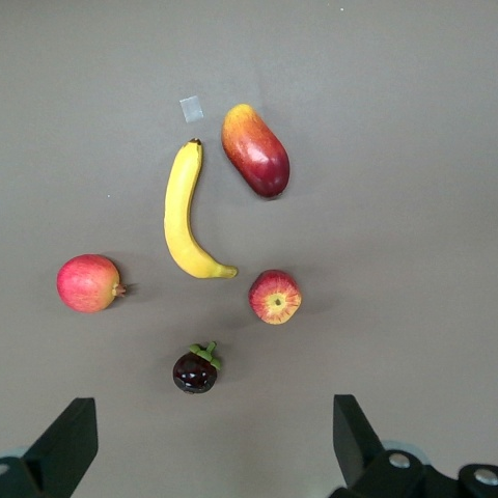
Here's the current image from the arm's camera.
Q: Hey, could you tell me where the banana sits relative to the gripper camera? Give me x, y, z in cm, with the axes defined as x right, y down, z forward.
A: (-7.0, 0.4, 53.6)
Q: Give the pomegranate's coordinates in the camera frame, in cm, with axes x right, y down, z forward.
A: (-19.4, 3.3, 50.6)
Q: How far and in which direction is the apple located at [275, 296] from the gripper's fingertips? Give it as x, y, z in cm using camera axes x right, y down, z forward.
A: (5.2, -0.8, 35.0)
